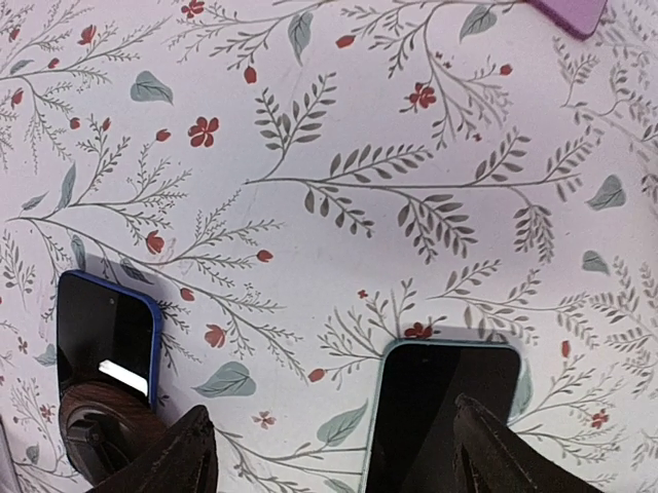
### What left-right shift would put the TCP in line with the phone at <108, 323> (inches)?
Left: 4.5 inches

